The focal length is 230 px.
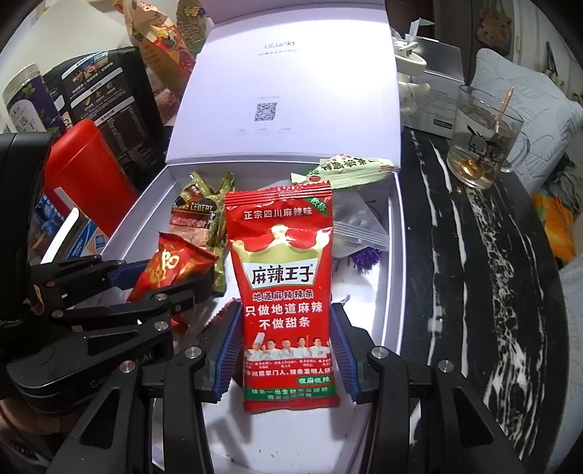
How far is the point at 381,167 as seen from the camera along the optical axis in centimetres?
14.2

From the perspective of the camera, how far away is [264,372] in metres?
0.102

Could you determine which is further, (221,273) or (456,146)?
(456,146)

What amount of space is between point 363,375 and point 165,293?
107 millimetres

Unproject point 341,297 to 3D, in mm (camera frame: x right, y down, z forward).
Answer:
(36, 43, 158)

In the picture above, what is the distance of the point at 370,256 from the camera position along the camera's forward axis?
6.62 inches

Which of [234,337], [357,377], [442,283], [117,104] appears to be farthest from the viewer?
[117,104]

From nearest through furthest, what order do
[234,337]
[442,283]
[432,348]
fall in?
[234,337], [432,348], [442,283]

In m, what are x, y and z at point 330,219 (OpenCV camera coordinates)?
(0.021, -0.009, 0.121)

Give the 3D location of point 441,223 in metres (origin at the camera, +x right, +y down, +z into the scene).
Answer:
(0.145, -0.015, 0.189)

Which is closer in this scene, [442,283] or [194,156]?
[442,283]

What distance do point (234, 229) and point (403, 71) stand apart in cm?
23.5

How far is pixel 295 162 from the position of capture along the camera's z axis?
170 mm

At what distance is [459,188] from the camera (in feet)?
0.701

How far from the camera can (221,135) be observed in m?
0.188

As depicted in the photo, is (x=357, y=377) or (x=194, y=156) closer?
(x=357, y=377)

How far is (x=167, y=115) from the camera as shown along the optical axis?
315 millimetres

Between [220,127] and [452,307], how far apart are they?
0.821ft

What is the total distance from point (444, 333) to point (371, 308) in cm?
6.2

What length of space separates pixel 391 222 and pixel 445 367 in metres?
0.106

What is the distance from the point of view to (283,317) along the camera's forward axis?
0.111m

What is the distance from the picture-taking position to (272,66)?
0.175 meters

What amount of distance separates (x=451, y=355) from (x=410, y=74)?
0.877 ft
